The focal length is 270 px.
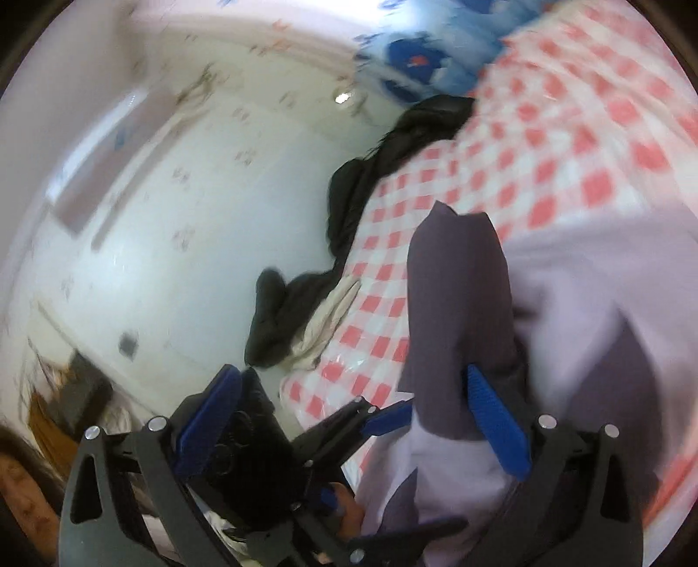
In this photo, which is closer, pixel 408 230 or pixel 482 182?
pixel 482 182

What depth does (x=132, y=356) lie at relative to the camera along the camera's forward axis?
82.1 cm

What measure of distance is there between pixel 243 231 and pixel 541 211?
3.558ft

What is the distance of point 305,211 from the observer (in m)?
1.206

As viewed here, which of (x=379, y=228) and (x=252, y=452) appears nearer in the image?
(x=252, y=452)

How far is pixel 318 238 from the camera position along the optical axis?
1.194 m

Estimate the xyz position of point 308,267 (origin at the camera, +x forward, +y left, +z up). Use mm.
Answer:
(1146, 179, 102)

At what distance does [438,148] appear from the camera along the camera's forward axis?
837mm

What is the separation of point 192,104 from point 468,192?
62.54 inches

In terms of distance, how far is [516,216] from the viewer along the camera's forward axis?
1.305 ft

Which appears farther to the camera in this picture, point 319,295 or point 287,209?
point 287,209

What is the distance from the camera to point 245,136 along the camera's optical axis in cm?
119.4

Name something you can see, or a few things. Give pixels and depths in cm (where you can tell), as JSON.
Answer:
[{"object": "white wall", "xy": [175, 196], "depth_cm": 101.7}, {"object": "cream cloth", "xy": [327, 323], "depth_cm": 80.8}, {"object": "garment", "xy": [458, 284]}]

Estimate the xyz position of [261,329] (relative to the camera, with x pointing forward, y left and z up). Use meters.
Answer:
(0.776, 0.266, -0.114)

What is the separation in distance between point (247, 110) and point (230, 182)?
53.7cm

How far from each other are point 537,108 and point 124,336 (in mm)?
1552

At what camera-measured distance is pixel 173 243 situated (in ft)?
3.213

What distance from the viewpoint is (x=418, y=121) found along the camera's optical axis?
2.815 ft
